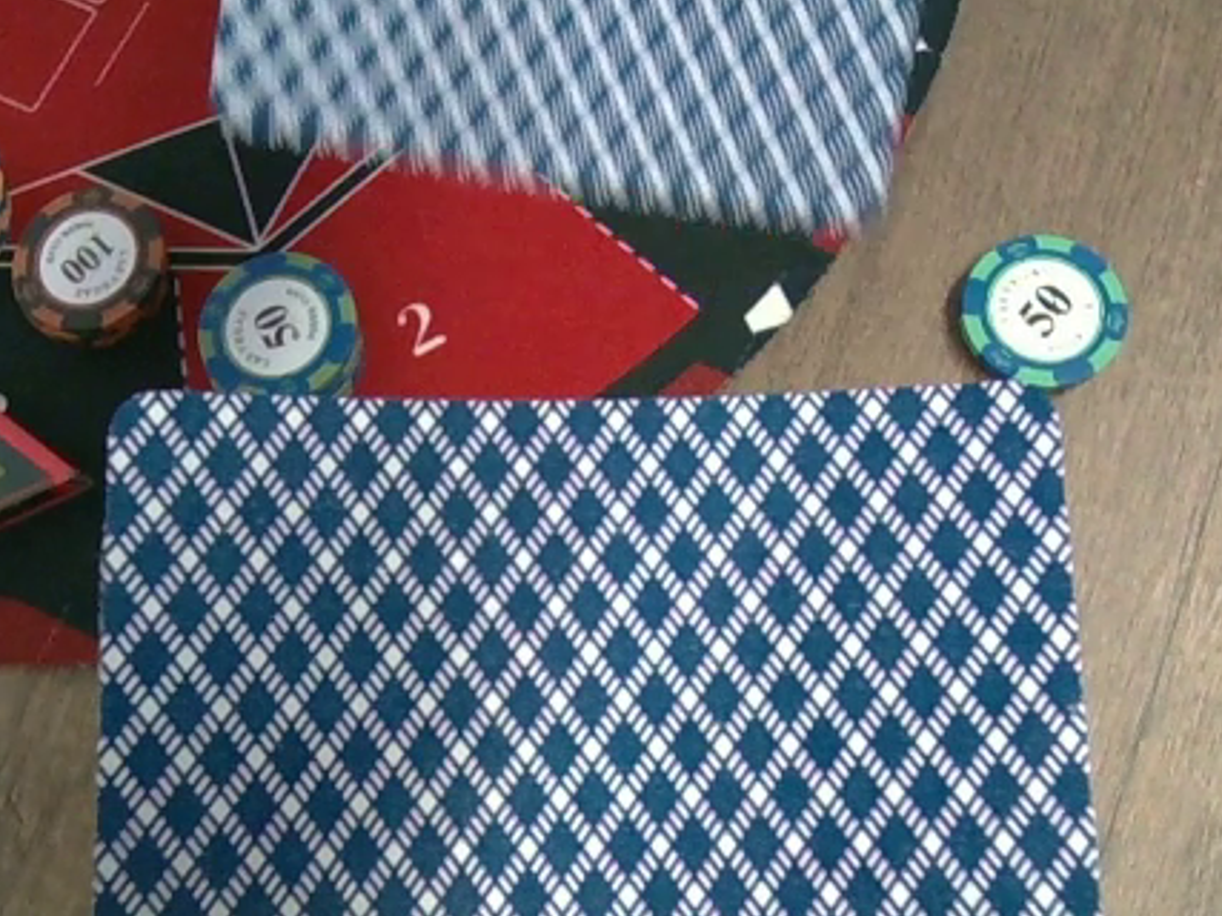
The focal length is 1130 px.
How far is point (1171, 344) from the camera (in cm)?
27.6
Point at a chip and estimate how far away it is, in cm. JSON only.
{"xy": [1045, 304], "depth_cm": 27.3}
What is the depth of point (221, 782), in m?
0.068
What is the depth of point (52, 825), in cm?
27.1
